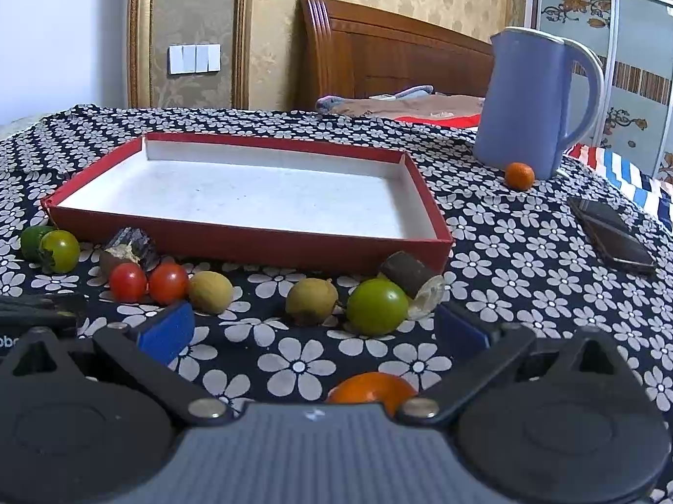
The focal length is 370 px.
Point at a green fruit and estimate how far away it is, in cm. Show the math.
Pixel: (377, 306)
Endpoints: (354, 328), (398, 286)
Apparent size = √((398 - 354)² + (328 - 286)²) = 61 px
True size ≈ 3.5 cm
Depth = focal length × true size / apparent size = 370 × 3.5 / 61 = 21.2 cm
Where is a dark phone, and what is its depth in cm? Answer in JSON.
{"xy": [602, 224], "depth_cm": 33.9}
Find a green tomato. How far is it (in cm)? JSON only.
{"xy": [60, 248], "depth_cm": 21.7}
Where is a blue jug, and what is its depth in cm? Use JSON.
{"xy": [524, 121], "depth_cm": 47.6}
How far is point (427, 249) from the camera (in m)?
0.24
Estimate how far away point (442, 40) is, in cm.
173.0
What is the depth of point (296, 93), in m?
1.37
